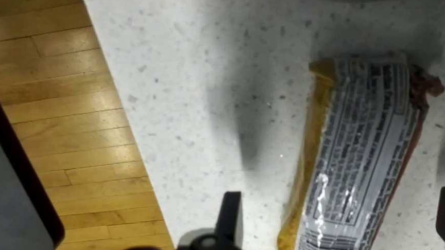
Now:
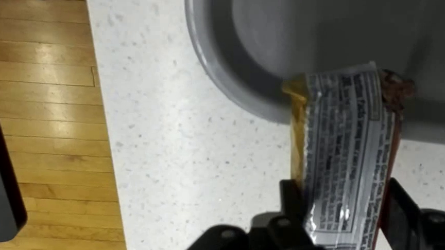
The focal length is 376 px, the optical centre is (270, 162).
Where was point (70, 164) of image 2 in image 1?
[132, 187]
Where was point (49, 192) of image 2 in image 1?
[118, 218]
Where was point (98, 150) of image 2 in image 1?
hidden
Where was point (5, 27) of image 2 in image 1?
[51, 64]
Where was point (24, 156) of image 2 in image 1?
[90, 186]
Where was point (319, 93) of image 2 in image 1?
moved
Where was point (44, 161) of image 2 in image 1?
[108, 188]
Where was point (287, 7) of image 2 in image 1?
out of view
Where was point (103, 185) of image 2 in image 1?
hidden
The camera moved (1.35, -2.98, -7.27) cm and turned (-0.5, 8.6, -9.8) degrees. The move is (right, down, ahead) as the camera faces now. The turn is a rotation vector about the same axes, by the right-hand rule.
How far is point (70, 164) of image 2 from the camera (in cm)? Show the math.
In image 1: (132, 187)
Lens distortion: small
Corrected for the turn = (132, 187) rotated by (0.5, -8.6, 9.8) degrees = (62, 155)
Shift in y = 155 − 164 = -9 px, too small to triangulate
Depth by eye ≈ 123.9 cm
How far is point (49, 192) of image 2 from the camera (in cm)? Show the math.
In image 1: (118, 218)
Lens distortion: small
Corrected for the turn = (118, 218) rotated by (0.5, -8.6, 9.8) degrees = (40, 185)
Shift in x = 40 − 49 = -9 px, too small to triangulate
Depth by eye ≈ 129.3 cm
